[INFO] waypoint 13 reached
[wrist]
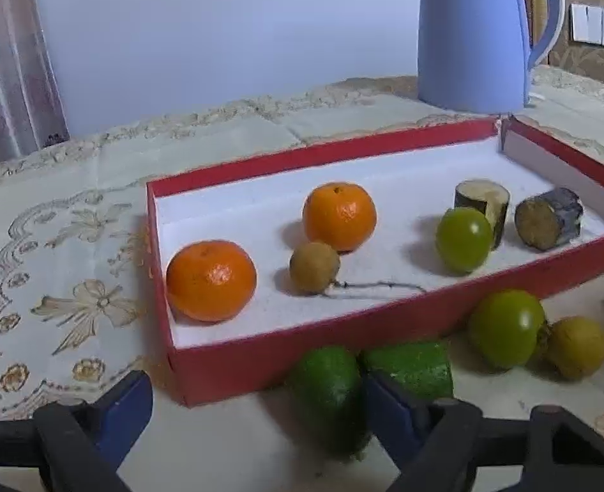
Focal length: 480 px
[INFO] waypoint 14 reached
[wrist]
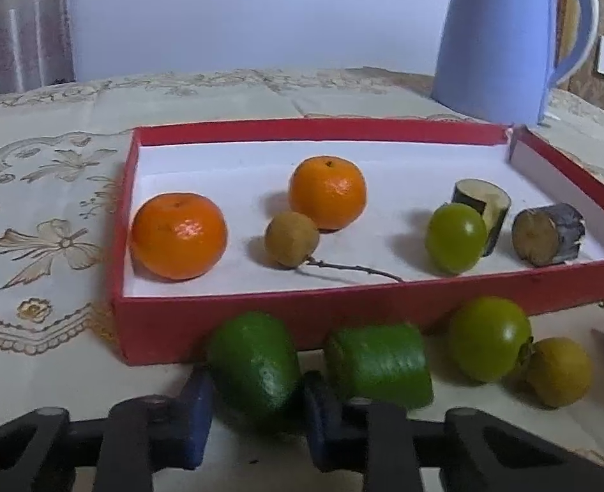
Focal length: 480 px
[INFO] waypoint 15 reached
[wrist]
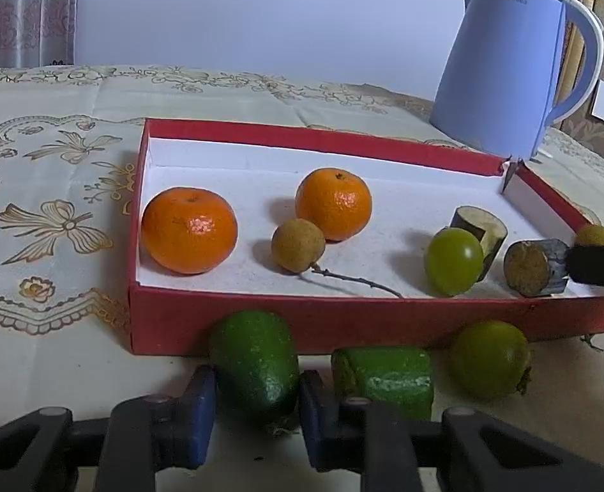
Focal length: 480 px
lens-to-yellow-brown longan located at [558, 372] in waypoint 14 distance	162 mm
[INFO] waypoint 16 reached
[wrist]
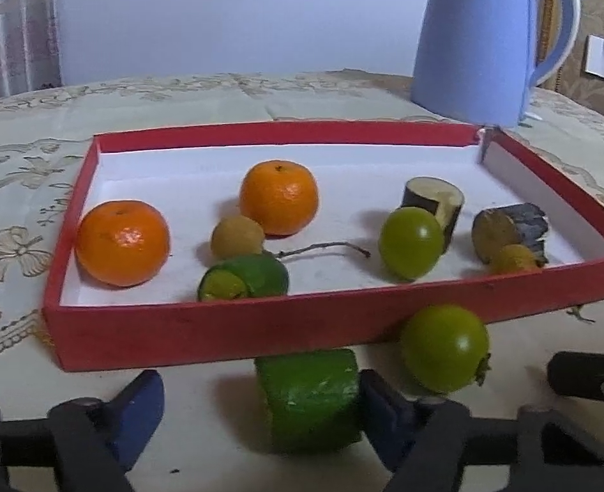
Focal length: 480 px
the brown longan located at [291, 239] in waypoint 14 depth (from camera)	225 mm
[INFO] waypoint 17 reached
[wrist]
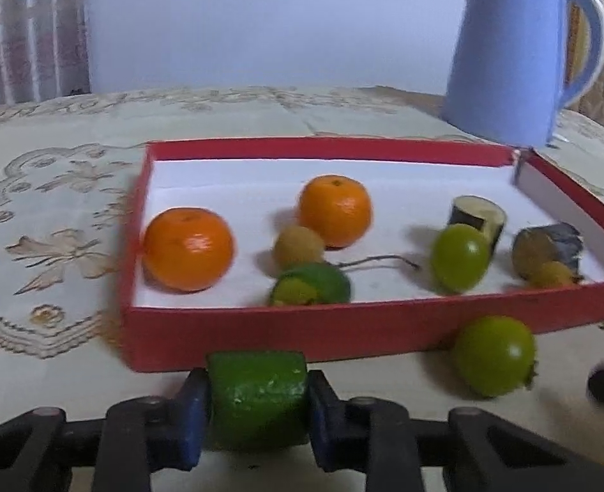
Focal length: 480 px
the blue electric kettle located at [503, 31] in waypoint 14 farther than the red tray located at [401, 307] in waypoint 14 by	304 mm
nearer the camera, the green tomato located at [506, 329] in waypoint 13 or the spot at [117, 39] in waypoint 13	The green tomato located at [506, 329] in waypoint 13
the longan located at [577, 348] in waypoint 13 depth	176 mm
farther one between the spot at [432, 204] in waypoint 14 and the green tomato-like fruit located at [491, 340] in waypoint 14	The spot at [432, 204] in waypoint 14
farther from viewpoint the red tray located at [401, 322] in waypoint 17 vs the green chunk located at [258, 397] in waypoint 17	The red tray
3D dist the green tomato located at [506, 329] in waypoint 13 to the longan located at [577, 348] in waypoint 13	34 mm
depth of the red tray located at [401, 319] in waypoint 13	197 mm
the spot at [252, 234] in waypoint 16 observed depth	225 mm
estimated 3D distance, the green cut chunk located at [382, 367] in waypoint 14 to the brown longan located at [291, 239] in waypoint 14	96 mm
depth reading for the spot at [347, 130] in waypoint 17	492 mm
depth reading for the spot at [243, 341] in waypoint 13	179 mm
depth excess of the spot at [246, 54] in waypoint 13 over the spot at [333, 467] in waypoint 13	971 mm
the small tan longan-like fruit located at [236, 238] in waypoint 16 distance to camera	222 mm
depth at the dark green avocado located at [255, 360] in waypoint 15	143 mm
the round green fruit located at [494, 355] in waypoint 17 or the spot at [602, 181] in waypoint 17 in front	The round green fruit located at [494, 355] in waypoint 17
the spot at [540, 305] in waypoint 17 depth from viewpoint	207 mm
